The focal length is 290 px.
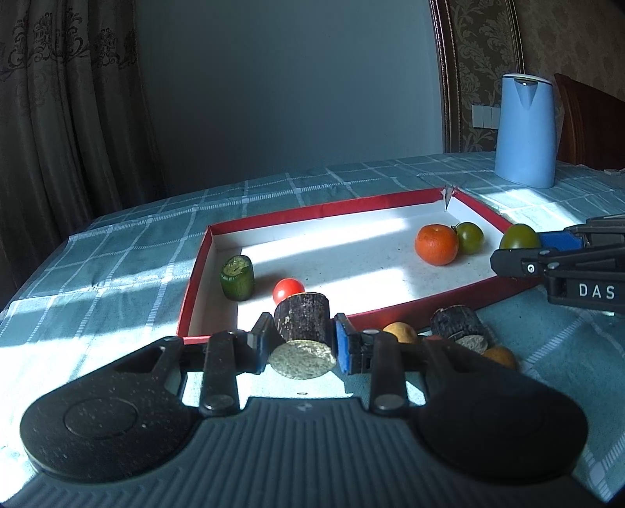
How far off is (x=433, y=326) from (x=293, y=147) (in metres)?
1.092

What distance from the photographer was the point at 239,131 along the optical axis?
1.137 m

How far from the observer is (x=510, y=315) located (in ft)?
0.631

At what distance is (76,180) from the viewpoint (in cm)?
69.7

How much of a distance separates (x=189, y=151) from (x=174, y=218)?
2.799ft

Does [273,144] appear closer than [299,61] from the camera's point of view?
No

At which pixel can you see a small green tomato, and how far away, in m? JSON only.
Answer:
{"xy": [470, 237], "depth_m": 0.265}

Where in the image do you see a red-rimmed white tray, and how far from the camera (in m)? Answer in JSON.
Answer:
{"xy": [312, 213], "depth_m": 0.349}

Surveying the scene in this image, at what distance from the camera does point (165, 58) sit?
0.976 m

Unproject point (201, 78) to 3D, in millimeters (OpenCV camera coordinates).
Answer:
(-435, -714, 1026)

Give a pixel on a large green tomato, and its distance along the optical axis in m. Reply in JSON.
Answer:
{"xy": [519, 236], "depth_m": 0.165}

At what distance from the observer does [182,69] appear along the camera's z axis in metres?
1.003

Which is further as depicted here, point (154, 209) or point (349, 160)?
point (349, 160)

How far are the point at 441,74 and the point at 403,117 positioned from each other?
25.1 cm

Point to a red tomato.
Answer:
[288,290]

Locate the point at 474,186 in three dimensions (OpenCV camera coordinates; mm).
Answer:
(312, -112, 461)

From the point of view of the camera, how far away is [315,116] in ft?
3.561

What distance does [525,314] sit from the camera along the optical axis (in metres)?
0.188

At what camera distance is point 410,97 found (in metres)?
0.999

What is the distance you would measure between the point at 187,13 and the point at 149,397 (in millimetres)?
1412

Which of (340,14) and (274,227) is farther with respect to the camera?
(340,14)

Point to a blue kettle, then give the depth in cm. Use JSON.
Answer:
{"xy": [525, 129], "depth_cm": 42.3}
